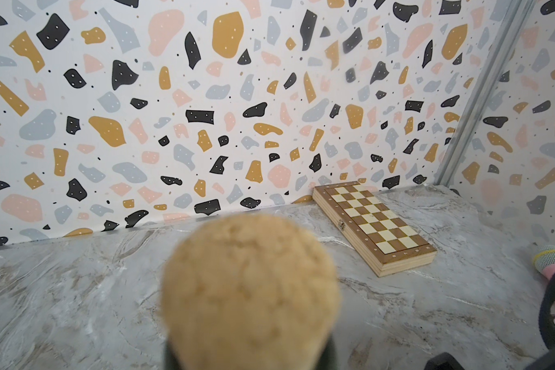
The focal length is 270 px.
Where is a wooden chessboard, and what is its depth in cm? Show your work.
Location: (390, 246)
Edge pixels: (321, 185), (412, 267)
Span in the image = sqrt((412 - 321)^2 + (267 - 185)^2) = 122 px
Real span ≈ 24.3 cm
Distance = focal length * real span / span in the image = 270 * 24.3 / 122 = 53.8 cm
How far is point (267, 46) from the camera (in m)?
0.487
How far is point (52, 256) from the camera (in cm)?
47.0
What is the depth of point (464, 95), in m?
0.679
